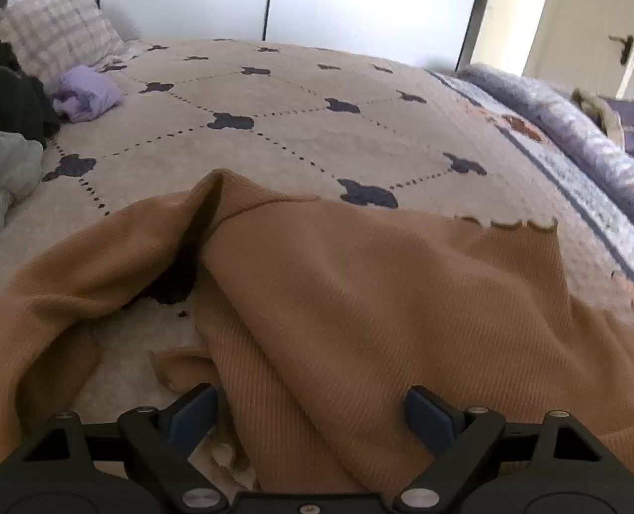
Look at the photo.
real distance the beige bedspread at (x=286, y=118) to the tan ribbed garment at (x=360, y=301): 392 mm
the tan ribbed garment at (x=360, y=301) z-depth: 151 mm
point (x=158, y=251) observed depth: 174 mm
